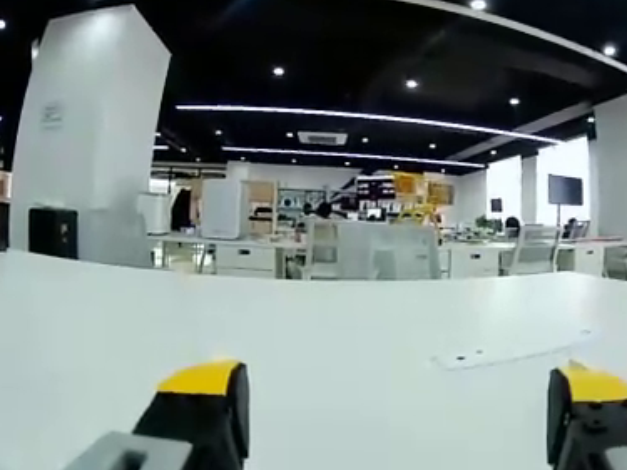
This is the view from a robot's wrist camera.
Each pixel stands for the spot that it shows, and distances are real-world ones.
A straight line from point x=594, y=280 to point x=265, y=71 would be 4293 mm long.
From where the picture was taken, point x=310, y=129 is about 5325 mm away.
Of the pair point x=265, y=71 and point x=495, y=347, the one farther out is point x=265, y=71.
The depth of point x=594, y=280 is 820 mm.
The depth of point x=163, y=352 is 410 mm.
The range from the camera to point x=117, y=360 is 359 mm.
Taking depth into account, point x=584, y=2 and point x=495, y=347 are 3254 mm apart.
